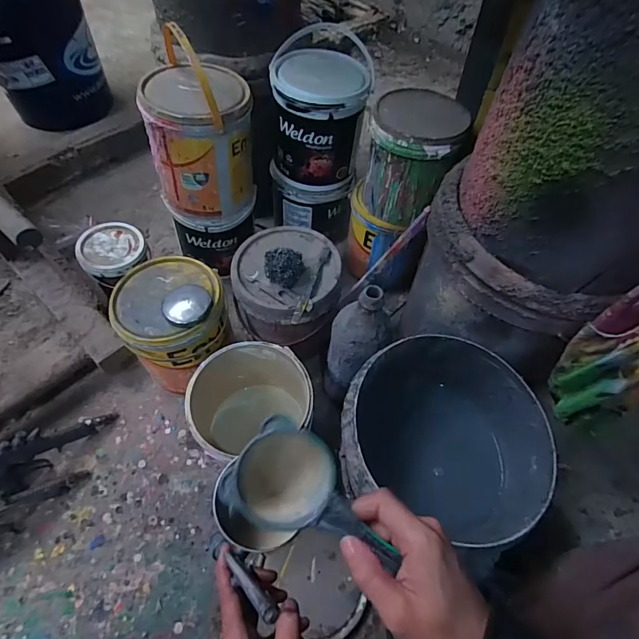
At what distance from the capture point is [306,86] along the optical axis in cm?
71.3

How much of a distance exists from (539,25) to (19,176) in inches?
45.20

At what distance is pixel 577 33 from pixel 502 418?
1.537 ft

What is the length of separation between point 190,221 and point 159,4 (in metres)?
0.370

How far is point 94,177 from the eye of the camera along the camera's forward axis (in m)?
1.133

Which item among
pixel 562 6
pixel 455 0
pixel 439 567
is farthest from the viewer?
pixel 455 0

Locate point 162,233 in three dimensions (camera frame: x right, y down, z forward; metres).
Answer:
(-0.401, -0.220, 1.033)

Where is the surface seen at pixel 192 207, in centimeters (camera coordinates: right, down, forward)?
(-23.7, -21.0, 75.8)

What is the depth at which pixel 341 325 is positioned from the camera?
23.47 inches

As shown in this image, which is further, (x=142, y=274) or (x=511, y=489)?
(x=142, y=274)

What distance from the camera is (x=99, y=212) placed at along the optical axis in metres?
1.054

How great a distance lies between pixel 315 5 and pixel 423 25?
45.4cm

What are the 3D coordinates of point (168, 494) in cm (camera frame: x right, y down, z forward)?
(-25.8, 29.9, 69.0)

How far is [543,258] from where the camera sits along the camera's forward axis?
449 mm

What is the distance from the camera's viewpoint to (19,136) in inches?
46.83

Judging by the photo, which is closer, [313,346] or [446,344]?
[446,344]

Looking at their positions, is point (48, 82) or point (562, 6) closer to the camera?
point (562, 6)

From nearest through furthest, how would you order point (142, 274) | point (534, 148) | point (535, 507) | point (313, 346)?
1. point (534, 148)
2. point (535, 507)
3. point (142, 274)
4. point (313, 346)

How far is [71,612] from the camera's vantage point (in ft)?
1.962

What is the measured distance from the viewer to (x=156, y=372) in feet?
2.556

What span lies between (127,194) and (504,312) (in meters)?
1.003

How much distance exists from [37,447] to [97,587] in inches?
9.45

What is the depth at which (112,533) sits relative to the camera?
2.164ft
